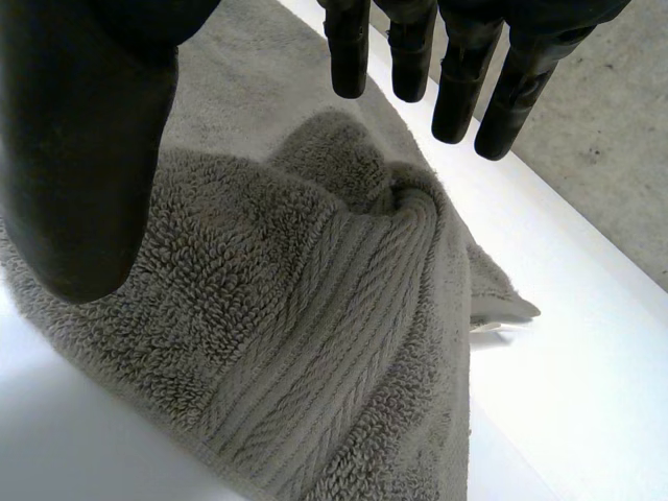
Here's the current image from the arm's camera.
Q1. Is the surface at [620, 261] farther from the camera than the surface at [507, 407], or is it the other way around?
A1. the surface at [620, 261]

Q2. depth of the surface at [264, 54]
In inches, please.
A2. 13.0 inches

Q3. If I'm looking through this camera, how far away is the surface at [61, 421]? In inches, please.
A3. 4.5 inches

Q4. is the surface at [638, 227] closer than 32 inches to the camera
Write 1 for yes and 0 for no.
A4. 1

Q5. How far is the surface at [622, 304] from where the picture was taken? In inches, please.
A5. 17.0 inches

